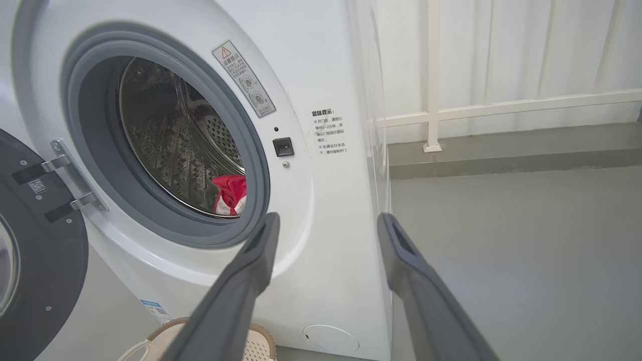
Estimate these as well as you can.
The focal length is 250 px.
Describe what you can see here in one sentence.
My two dark gripper fingers are in front of a white front-loading washing machine with its door open and a red and white item inside, next to a grey floor and a white railing.
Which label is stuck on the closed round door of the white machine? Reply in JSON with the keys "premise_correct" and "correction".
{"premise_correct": false, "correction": "The round door is open, not closed."}
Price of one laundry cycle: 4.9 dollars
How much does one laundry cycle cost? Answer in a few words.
4.9 dollars
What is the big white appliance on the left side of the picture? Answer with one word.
Washer
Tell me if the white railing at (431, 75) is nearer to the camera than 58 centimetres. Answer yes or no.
no
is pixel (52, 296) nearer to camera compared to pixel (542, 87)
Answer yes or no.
yes
